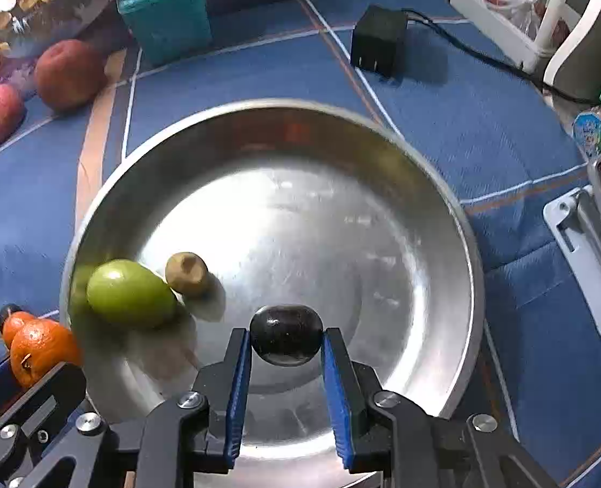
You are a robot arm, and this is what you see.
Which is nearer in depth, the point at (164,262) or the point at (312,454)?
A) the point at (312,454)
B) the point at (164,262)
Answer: A)
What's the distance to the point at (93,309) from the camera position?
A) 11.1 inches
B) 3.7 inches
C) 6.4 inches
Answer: C)
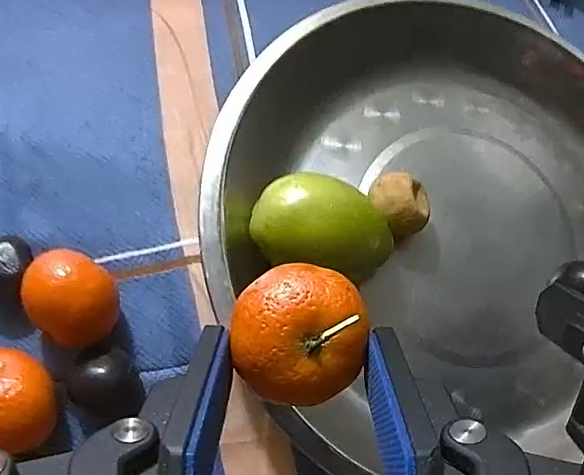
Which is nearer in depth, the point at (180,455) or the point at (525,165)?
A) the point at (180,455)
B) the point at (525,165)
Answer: A)
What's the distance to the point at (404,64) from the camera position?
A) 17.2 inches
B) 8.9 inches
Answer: B)
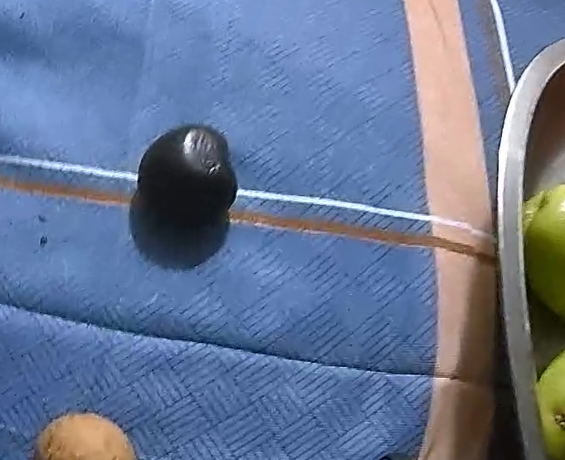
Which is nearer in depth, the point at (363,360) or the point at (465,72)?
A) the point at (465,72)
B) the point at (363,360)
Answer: B)
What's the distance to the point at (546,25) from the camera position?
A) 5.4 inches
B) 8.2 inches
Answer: B)
